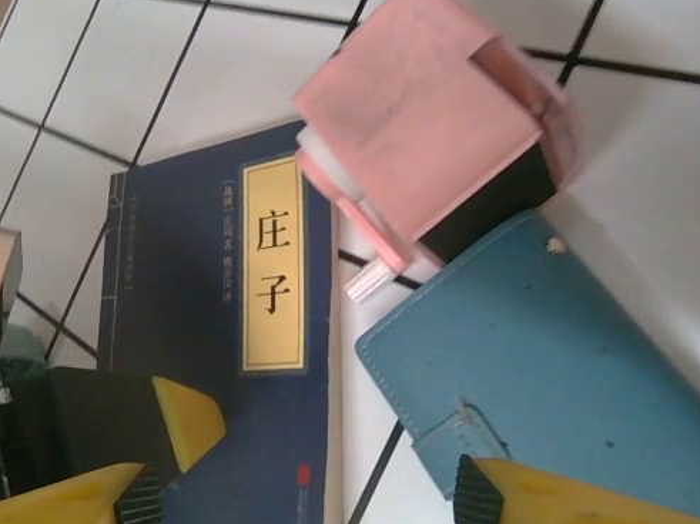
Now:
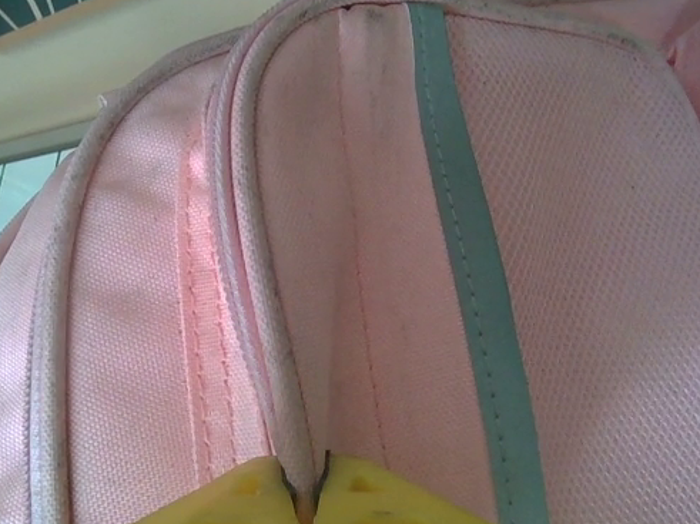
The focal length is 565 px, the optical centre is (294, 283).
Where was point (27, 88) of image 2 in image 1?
out of view
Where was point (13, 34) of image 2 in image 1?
out of view
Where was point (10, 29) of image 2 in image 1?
out of view
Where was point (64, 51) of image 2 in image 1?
out of view
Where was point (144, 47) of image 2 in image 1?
out of view
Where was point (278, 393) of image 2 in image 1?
out of view
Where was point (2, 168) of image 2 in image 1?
out of view
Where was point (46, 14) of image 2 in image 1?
out of view
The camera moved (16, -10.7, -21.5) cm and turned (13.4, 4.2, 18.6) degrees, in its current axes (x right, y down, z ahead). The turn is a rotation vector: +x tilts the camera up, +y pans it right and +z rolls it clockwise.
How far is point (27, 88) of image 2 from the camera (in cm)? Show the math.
In image 1: out of view, so can't triangulate
Depth ≈ 54.7 cm
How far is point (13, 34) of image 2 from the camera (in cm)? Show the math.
In image 1: out of view, so can't triangulate
Depth ≈ 47.1 cm
